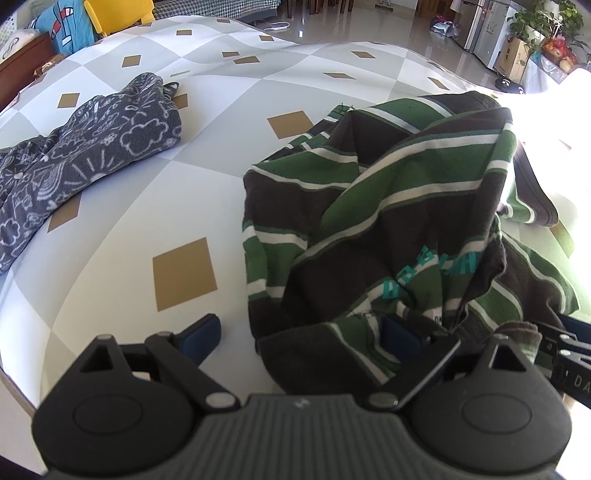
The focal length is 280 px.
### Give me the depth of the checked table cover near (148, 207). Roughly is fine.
203mm.

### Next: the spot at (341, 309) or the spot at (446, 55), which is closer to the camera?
The spot at (341, 309).

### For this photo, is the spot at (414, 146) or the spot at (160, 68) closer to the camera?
The spot at (414, 146).

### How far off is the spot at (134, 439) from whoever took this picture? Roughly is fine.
42mm.

